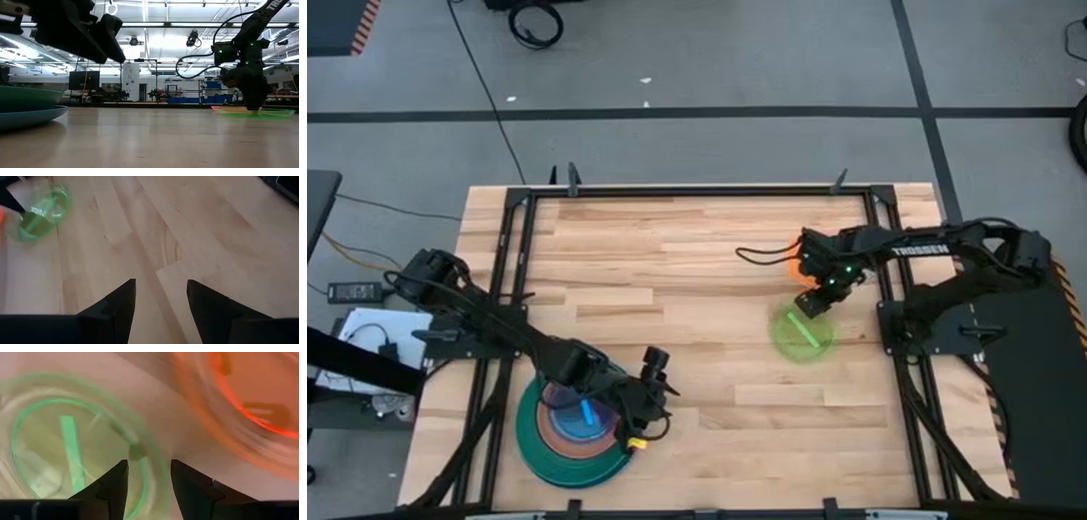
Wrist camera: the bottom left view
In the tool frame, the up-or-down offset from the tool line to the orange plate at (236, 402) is 1.7 inches up.
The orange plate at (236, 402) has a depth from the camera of 3.5 inches.
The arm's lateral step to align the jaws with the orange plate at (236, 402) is 1.7 inches right.
